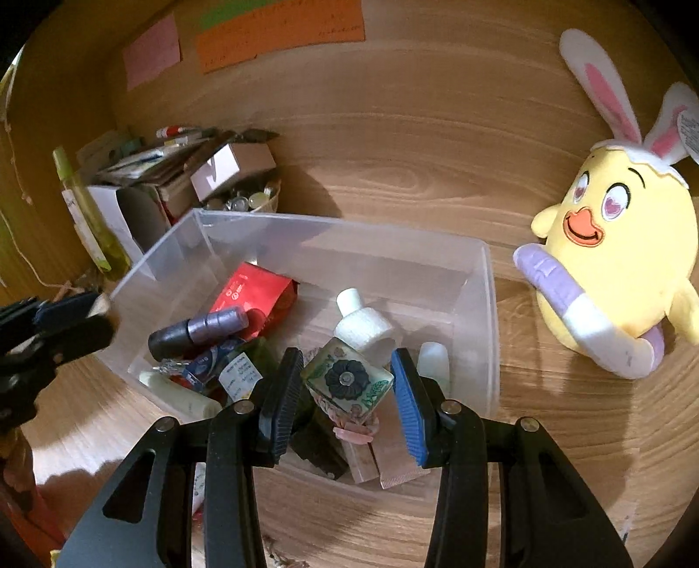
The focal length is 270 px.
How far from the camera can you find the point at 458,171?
9.31 inches

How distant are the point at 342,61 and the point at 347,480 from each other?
0.34 m

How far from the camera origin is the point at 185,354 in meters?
0.18

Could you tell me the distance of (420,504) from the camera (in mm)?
120

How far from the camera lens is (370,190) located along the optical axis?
0.942 ft

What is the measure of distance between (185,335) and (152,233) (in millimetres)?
166

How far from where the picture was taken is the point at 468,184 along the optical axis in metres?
0.24

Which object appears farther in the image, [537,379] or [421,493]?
[537,379]

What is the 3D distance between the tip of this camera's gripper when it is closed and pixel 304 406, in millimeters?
38

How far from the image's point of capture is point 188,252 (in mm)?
227

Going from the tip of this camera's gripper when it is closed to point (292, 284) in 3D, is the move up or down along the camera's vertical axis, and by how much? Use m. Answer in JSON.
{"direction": "up", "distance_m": 0.042}

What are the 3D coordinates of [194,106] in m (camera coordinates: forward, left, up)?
(0.256, 0.199, 0.245)

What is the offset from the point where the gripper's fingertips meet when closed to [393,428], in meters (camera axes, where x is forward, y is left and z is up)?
(0.015, -0.028, -0.045)

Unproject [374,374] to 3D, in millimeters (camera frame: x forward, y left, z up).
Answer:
(110, -13, -36)

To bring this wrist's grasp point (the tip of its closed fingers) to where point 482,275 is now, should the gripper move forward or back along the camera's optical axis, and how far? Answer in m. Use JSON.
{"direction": "forward", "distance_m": 0.022}

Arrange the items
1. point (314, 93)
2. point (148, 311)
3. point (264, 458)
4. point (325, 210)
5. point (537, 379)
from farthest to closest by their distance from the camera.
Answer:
point (325, 210) → point (314, 93) → point (148, 311) → point (537, 379) → point (264, 458)

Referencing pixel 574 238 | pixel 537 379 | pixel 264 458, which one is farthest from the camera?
pixel 537 379

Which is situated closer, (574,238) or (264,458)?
(264,458)

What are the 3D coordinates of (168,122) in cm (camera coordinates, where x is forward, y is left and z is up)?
(27.7, 26.0, 25.0)

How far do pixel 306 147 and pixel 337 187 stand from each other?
59mm

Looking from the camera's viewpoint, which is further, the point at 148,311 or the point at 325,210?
the point at 325,210

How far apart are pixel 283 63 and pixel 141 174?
186mm

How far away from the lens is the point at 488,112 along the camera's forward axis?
0.18m

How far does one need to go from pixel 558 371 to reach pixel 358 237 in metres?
0.20

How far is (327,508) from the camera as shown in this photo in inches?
4.87

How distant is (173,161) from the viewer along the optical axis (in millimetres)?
227

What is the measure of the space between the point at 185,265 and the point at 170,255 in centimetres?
2.1
